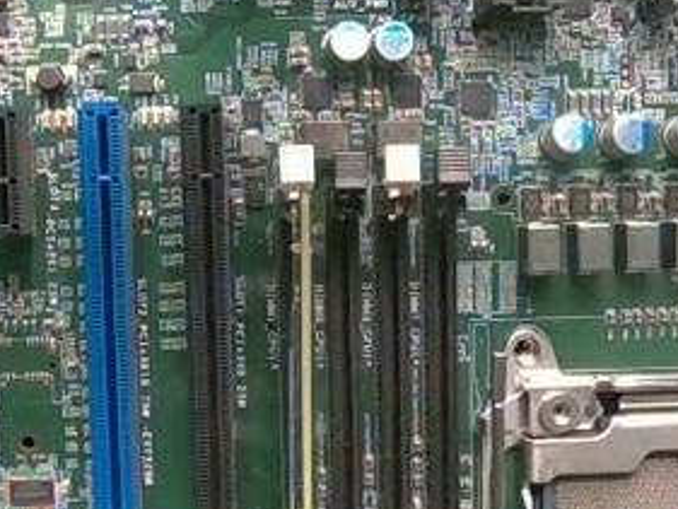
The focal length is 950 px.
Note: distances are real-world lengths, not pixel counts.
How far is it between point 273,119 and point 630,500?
0.111 metres

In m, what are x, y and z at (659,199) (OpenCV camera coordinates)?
(0.067, -0.012, 0.209)

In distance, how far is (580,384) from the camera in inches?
8.03

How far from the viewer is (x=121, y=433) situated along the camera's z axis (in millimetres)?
190

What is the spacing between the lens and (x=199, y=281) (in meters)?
0.194

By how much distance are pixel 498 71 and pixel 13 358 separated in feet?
0.389

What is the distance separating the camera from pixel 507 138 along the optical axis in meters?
0.205

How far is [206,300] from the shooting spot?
194 mm

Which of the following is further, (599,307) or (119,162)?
(599,307)

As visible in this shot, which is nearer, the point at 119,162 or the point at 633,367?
the point at 119,162

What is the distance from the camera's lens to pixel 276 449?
20.1 centimetres

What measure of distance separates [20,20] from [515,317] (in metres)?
0.121

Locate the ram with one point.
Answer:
(310, 423)

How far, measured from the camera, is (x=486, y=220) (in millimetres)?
205

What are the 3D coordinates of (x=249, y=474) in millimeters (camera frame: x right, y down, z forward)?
(-19, 47, 201)

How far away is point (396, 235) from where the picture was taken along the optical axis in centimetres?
20.0

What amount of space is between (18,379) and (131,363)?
2.5cm
